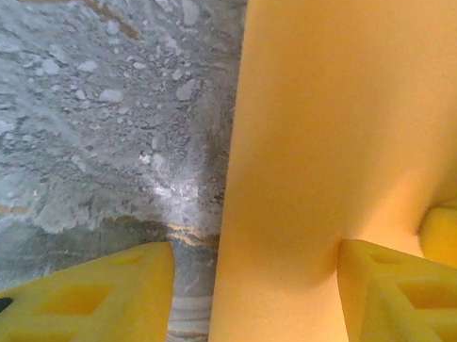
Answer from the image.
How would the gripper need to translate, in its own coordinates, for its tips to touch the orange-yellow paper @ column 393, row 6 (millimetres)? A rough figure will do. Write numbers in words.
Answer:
right thirty-two millimetres, up fifty-nine millimetres and forward nineteen millimetres
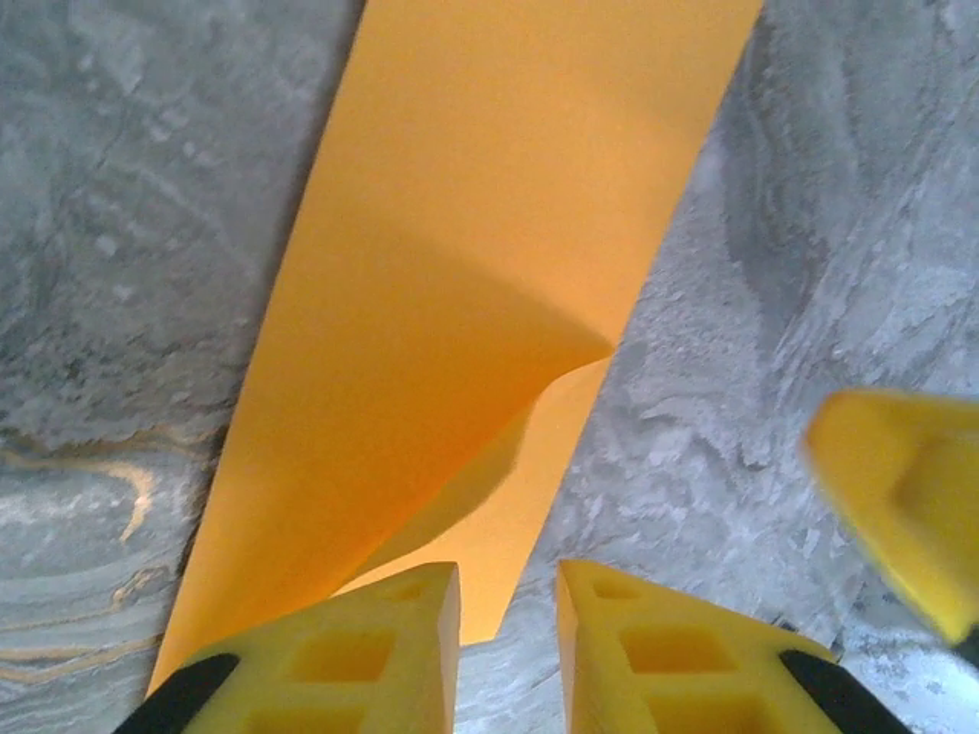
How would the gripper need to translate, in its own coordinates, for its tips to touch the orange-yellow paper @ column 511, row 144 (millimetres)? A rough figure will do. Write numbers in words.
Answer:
right one millimetre, up sixty millimetres and forward fifty-seven millimetres
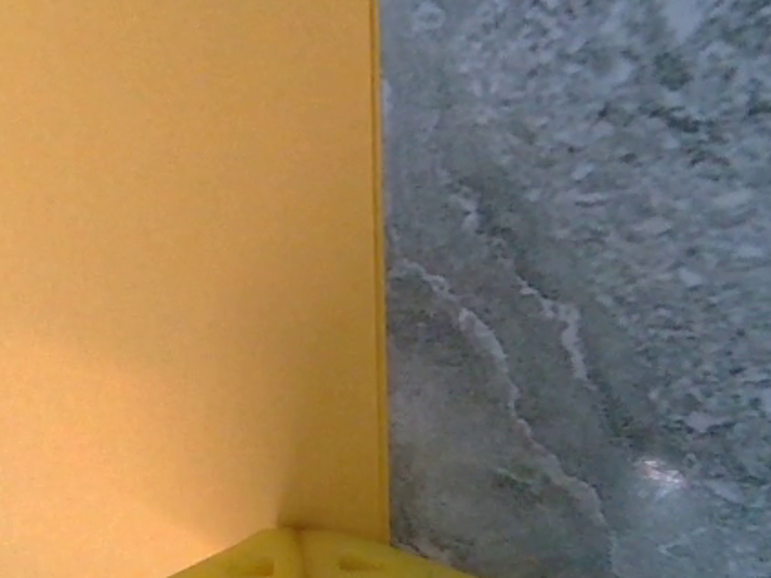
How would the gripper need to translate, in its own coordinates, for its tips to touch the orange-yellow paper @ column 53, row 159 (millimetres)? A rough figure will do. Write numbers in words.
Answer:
left twenty-nine millimetres, up fifty-two millimetres and forward six millimetres
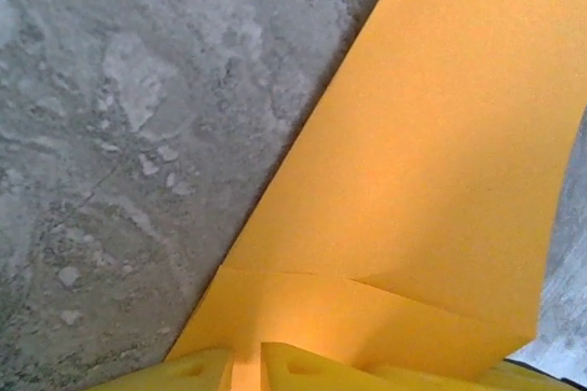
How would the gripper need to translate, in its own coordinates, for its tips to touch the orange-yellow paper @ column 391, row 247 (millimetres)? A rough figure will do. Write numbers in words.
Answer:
right thirty-three millimetres, up thirteen millimetres and forward twenty-three millimetres
